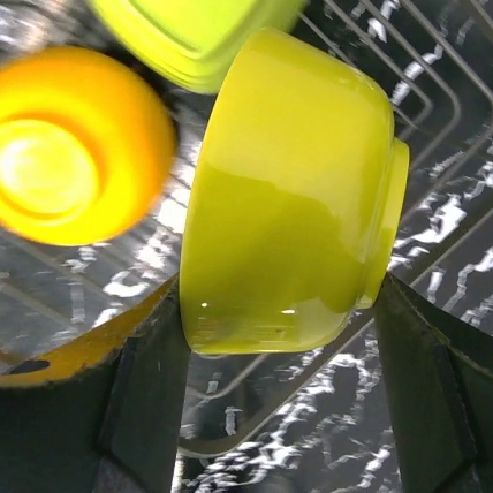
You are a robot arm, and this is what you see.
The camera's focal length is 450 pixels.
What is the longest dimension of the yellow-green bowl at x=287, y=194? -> approx. 3.4 inches
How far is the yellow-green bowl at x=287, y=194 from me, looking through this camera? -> approx. 4.2 inches
